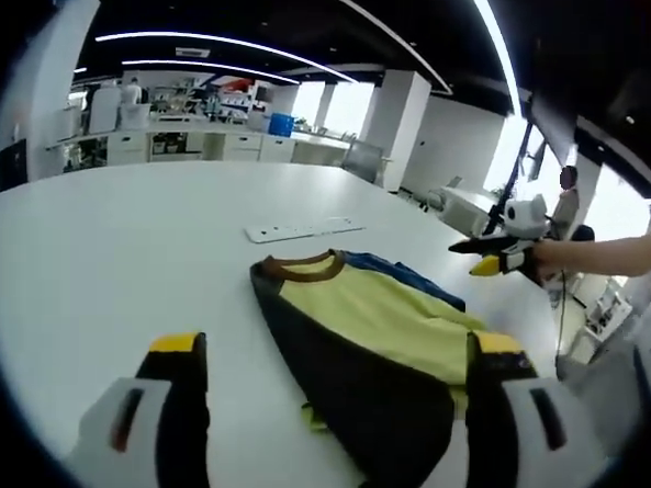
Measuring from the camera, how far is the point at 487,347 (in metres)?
0.08

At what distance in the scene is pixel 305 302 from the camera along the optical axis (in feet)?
0.96

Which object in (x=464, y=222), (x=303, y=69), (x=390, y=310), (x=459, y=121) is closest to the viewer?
(x=390, y=310)

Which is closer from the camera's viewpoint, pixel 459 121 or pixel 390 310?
pixel 390 310

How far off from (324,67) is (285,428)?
635.0 centimetres

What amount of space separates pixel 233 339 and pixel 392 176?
4.75 m

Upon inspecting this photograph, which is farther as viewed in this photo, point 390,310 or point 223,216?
point 223,216

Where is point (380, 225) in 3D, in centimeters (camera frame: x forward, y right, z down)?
(62.0, 15.0, -5.1)

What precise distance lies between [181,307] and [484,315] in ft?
1.65

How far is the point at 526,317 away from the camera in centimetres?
37.3

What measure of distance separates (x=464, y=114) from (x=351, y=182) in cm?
479.6

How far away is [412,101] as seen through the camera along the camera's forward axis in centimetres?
366.4

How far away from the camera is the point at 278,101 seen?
6094 millimetres

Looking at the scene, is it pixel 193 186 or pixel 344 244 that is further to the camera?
pixel 193 186

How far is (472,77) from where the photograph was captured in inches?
104.59

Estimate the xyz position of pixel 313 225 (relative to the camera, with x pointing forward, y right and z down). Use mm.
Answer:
(511, -27, -41)

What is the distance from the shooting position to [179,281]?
26.4cm

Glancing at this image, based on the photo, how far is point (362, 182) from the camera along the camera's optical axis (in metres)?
1.06

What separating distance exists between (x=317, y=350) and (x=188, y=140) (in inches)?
194.68

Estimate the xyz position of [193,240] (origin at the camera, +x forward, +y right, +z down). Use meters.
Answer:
(0.348, -0.224, -0.004)

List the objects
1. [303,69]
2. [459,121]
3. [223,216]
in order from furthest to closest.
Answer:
[303,69] > [459,121] > [223,216]

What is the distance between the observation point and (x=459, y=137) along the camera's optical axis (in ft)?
13.32

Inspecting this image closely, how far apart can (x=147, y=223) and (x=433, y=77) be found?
5.07 metres
